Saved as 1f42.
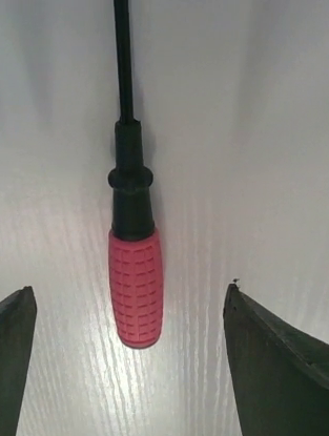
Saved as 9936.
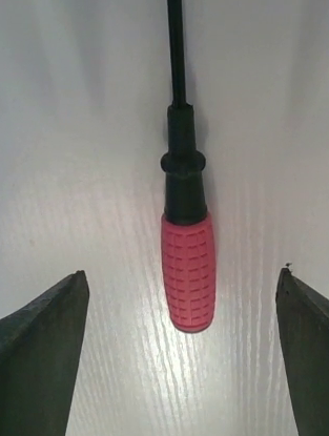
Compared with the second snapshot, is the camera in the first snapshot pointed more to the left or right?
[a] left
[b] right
b
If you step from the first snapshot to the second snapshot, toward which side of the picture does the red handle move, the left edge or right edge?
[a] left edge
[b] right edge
b
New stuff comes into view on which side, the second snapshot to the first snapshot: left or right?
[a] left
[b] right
b
